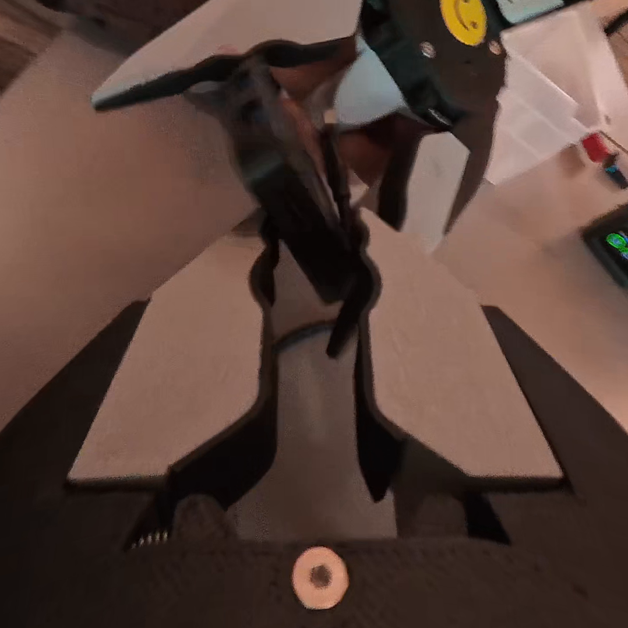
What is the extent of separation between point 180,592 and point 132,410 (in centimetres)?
3.0

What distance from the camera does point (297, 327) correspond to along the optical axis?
254 mm

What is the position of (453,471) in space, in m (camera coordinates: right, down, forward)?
(0.019, 0.021, 0.068)

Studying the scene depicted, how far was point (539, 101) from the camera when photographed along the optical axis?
13.47 inches

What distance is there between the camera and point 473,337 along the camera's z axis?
88 millimetres

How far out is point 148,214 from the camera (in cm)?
23.6

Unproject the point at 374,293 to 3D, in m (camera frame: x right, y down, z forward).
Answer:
(0.013, -0.005, 0.099)

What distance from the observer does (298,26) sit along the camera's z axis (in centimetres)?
14.4

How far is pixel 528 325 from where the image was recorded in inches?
14.78

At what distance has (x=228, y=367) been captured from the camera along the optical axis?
82mm

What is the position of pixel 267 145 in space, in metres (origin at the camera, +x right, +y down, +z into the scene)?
(-0.011, -0.039, 0.103)

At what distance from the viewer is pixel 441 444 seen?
7.1 centimetres

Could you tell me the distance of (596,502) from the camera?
65 mm
